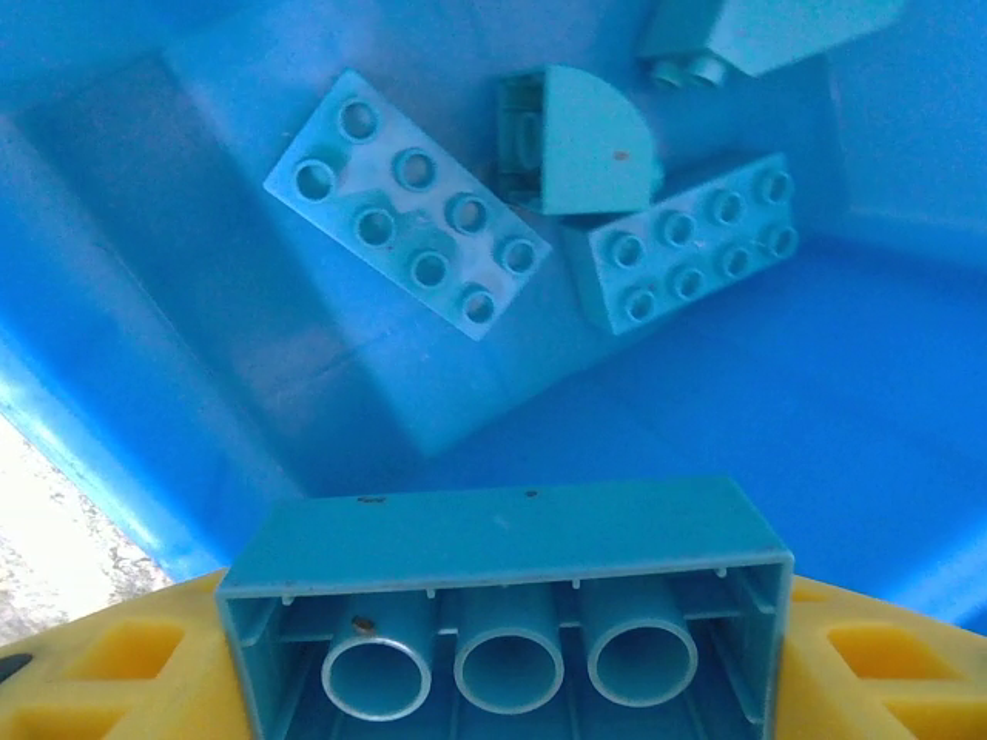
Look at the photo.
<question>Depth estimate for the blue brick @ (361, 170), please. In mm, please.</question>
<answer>I'd say 134 millimetres.</answer>
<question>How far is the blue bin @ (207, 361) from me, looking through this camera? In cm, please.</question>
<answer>I'd estimate 15.8 centimetres.</answer>
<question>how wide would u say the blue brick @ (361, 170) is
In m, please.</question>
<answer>About 0.031 metres across.</answer>
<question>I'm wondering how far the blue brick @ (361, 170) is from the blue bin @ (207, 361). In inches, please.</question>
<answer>The distance is about 2.6 inches.</answer>
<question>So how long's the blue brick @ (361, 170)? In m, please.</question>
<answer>It's about 0.062 metres long.</answer>
